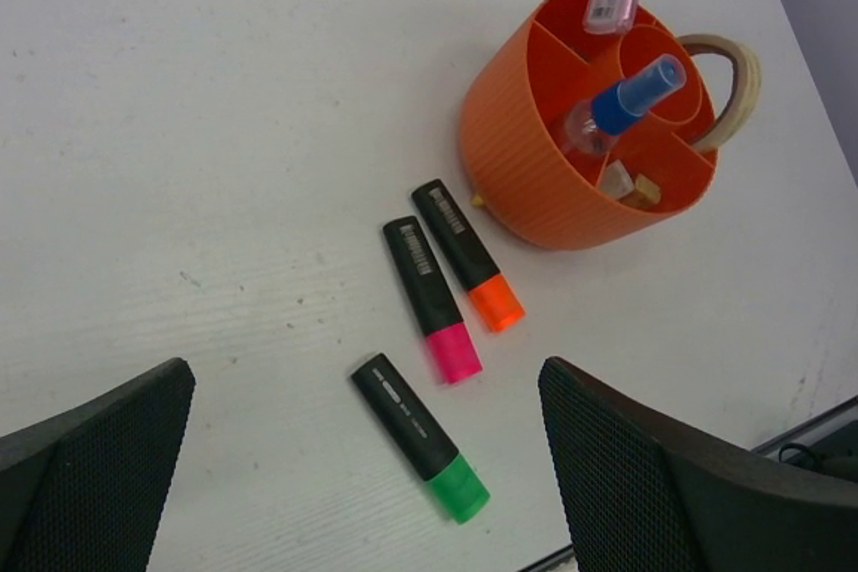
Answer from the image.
**Question:** Would a move to the left bring the gripper in line with the orange organiser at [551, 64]?
**Answer:** No.

**Question:** If the end effector travels 50cm straight along where it's pointed, does it stop short of the orange organiser?
**Answer:** No.

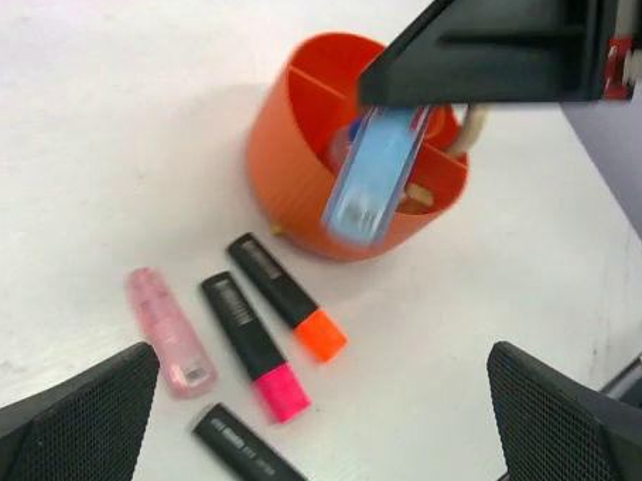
**Question:** Would a move to the left bring the gripper in line with the blue marker at [381, 160]?
**Answer:** No.

**Question:** If the end effector travels 6cm straight along where it's pointed, does it stop short of the blue marker at [381, 160]?
**Answer:** Yes.

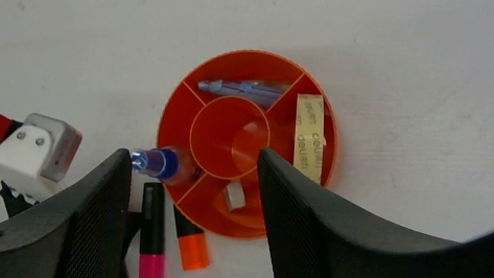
**Question:** Would a move to the left bring the gripper in line with the marker at [151, 242]?
**Answer:** Yes.

**Question:** If the end effector travels 10cm straight along where it's pointed, does it stop short of the marker at [151, 242]?
**Answer:** No.

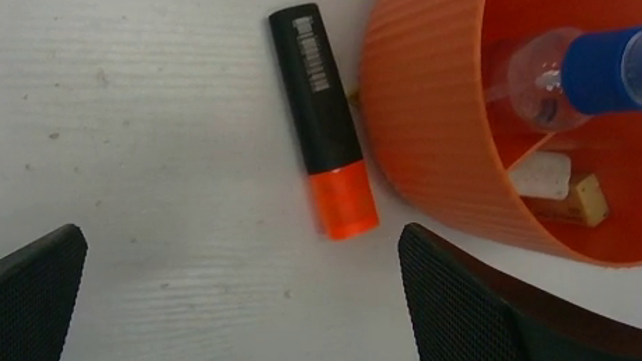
**Question:** Would a move to the left bring the gripper in line with the orange cap?
**Answer:** No.

**Question:** If the end effector travels 15cm straight along where it's pointed, does it stop short of the orange cap?
**Answer:** No.

